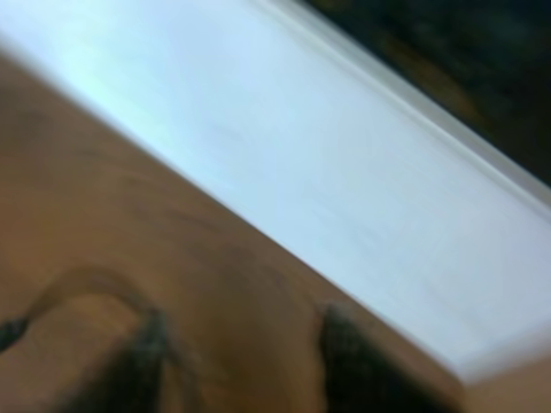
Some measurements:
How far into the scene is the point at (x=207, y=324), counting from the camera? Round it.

Approx. 23 in

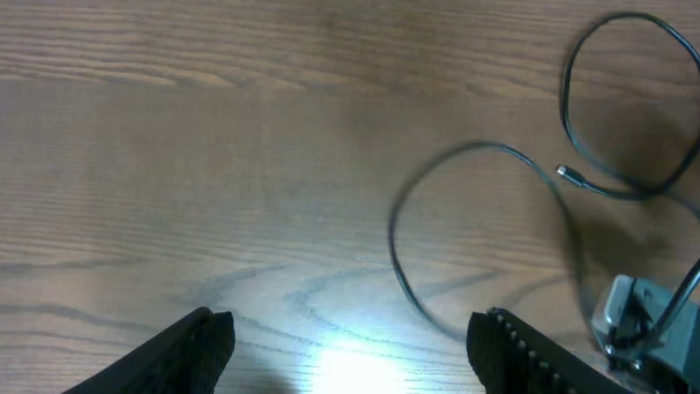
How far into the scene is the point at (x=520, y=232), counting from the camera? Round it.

Approx. 15 in

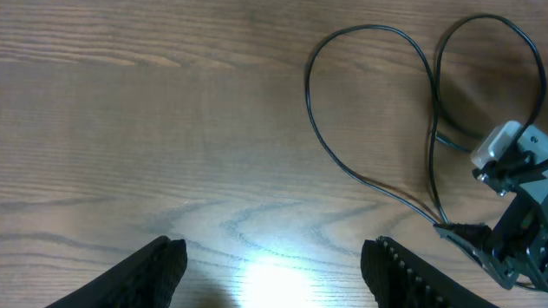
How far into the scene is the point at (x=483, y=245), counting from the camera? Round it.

Approx. 9 in

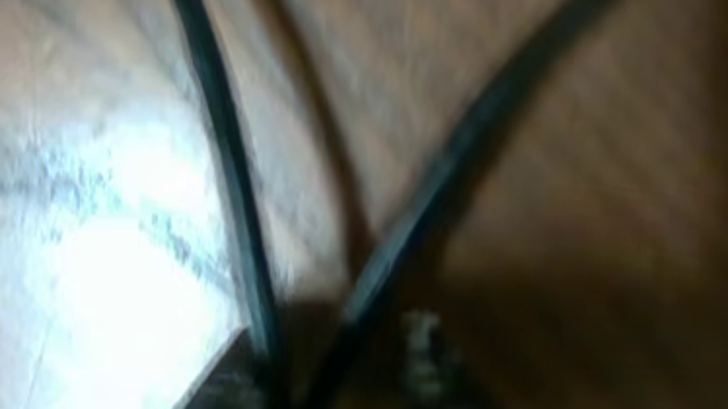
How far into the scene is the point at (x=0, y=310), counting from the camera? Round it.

Approx. 4 in

